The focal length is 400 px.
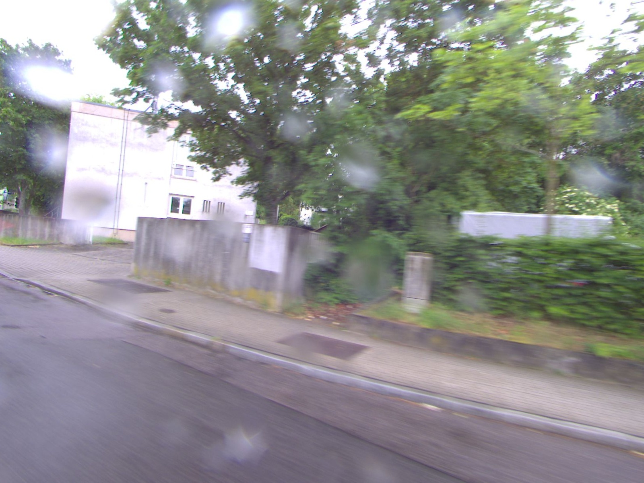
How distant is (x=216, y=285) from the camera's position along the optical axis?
31.8 feet

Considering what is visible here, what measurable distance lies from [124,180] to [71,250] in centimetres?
1016

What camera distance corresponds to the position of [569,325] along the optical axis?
6.75 meters

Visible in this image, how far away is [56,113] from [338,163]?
86.2ft

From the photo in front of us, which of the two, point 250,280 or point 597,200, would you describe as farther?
point 597,200

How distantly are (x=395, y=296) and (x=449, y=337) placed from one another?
2055mm

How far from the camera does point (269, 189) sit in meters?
13.6

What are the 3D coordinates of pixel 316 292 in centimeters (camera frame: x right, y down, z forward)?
(-12, 118, 960)

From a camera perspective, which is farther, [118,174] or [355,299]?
[118,174]

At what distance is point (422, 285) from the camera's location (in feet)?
25.0

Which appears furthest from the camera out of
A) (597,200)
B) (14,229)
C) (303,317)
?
(597,200)

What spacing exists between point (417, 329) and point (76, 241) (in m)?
19.3

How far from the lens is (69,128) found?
99.9ft

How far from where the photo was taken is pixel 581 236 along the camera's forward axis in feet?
23.0

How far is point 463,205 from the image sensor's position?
1005 cm

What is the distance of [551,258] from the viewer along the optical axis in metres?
6.83

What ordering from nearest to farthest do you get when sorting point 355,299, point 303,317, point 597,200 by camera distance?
point 303,317, point 355,299, point 597,200

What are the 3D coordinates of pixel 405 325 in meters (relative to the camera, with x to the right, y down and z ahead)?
(1.44, 1.38, 6.74)

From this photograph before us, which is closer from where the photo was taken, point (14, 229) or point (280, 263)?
point (280, 263)

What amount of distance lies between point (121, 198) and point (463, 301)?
2641 centimetres

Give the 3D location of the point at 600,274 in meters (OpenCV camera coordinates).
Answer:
(4.55, 0.52, 6.38)

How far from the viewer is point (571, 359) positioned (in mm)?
5772

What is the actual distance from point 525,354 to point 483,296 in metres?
1.62
